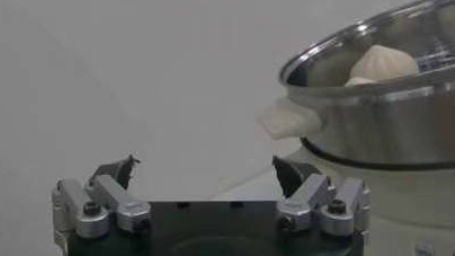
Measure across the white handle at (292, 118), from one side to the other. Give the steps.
Real size ≈ 4.3 cm
Edges: (270, 135), (308, 108)
Size in the image = √((308 - 270)² + (135 - 108)²) = 47 px
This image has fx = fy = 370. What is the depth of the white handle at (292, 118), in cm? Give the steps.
Distance from the camera = focal length × real size / size in the image = 370 × 4.3 / 47 = 33.9 cm
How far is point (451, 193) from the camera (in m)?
0.268
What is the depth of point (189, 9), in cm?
65.1
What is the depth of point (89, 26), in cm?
63.6
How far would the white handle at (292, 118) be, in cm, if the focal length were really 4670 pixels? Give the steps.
Distance from the camera = focal length × real size / size in the image = 4670 × 4.3 / 47 = 427.3 cm
